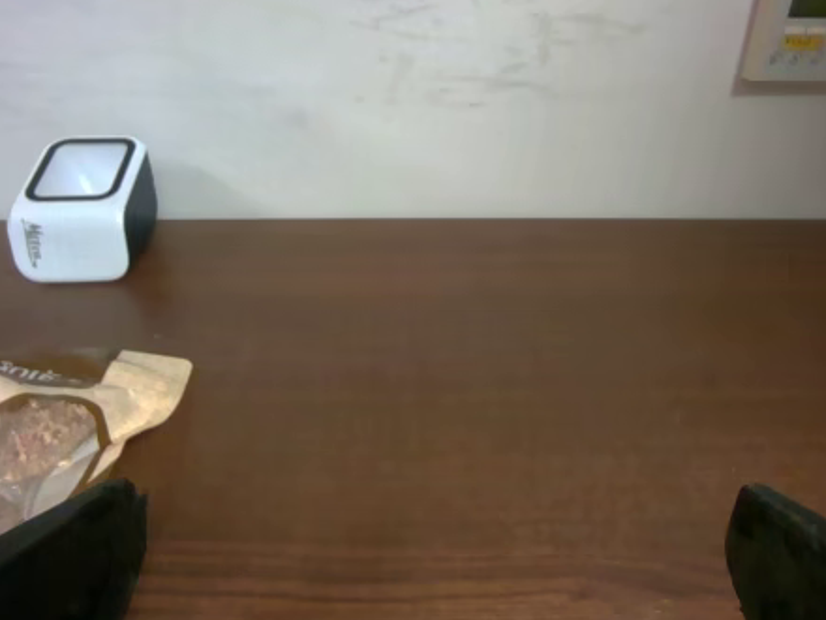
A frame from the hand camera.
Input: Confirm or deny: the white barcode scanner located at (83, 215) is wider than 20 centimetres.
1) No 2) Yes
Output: 1
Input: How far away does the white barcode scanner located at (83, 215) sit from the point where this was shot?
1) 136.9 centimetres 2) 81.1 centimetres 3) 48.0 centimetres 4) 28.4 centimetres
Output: 3
